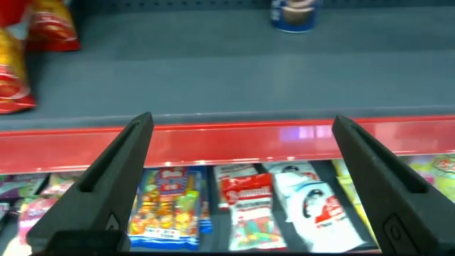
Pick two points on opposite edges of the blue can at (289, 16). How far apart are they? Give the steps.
Physical size ≈ 6.4 cm
Opposite edges: (271, 16), (316, 16)
Size in pixels = 316 − 271 = 45 px
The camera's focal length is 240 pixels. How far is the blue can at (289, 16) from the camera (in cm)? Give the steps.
Distance = focal length × physical size / size in pixels = 240 × 6.4 / 45 = 34.1 cm
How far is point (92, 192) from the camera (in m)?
0.079
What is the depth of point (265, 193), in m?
0.564
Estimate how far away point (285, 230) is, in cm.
53.4
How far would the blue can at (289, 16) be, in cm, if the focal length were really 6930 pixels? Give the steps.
Distance = focal length × physical size / size in pixels = 6930 × 6.4 / 45 = 985.6 cm
